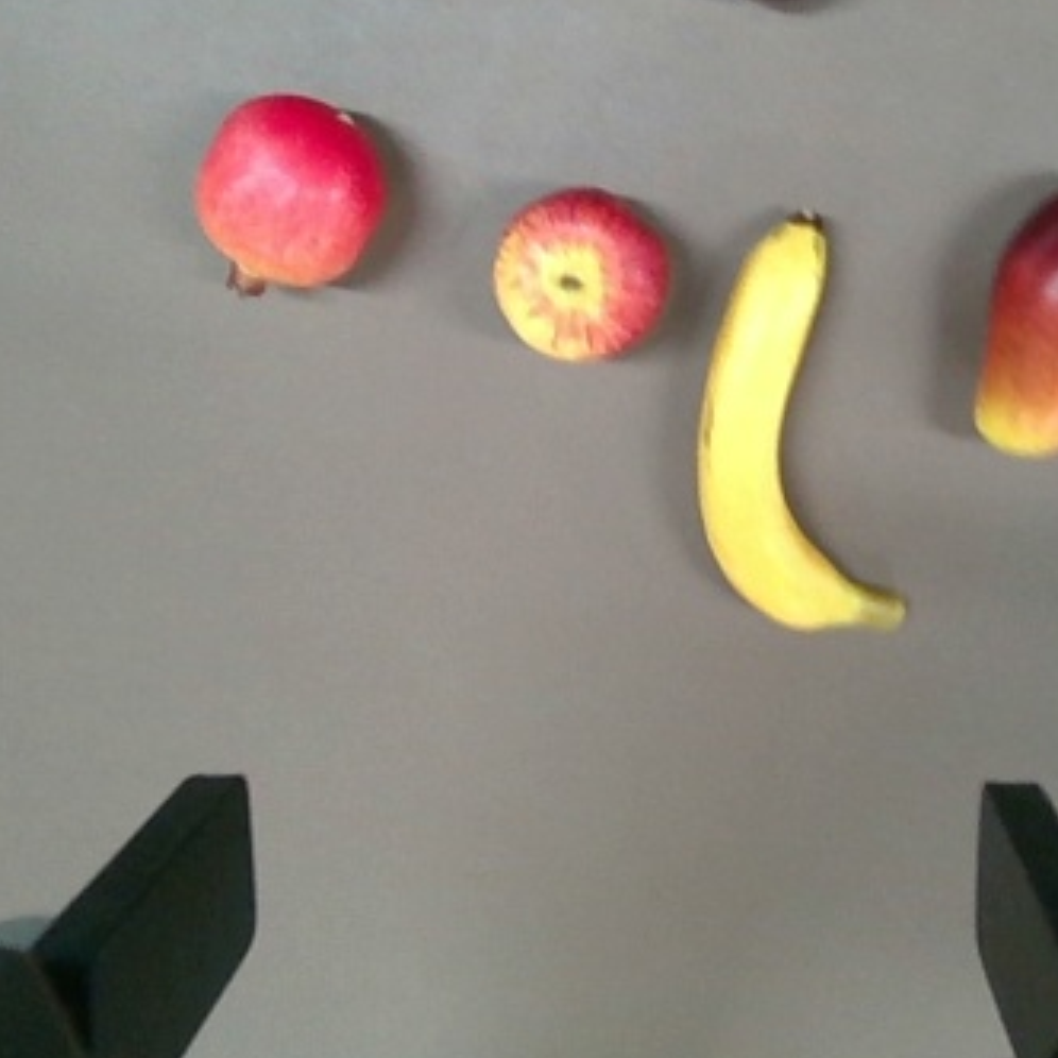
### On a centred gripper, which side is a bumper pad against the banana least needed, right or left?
left

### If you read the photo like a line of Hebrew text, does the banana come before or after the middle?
before

